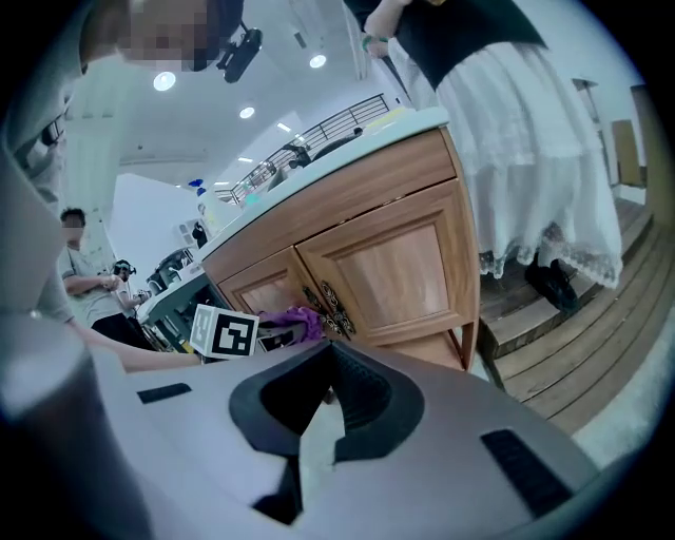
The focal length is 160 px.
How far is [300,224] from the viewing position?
25.4 cm

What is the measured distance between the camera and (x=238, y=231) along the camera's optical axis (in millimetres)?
284

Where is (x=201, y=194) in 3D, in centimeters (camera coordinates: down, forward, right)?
(-19.6, 34.7, -37.3)

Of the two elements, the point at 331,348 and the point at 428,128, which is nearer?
the point at 331,348

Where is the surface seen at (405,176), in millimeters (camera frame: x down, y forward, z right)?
(-122, 194, 97)

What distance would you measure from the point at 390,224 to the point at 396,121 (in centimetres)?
14.2

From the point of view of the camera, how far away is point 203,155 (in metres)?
3.373

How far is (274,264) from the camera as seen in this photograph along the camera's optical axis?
0.299 metres

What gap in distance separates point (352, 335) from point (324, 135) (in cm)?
626.4

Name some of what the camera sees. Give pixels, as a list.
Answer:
- white skirt (526,138)

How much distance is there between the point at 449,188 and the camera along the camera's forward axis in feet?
0.602

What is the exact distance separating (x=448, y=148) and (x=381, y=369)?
266 millimetres

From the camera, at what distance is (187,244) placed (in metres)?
2.696

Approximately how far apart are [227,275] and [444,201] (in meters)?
0.460

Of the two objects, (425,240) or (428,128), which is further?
(425,240)

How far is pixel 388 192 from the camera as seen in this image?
20.8cm

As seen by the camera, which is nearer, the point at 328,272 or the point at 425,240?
the point at 425,240

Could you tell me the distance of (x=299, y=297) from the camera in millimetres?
330
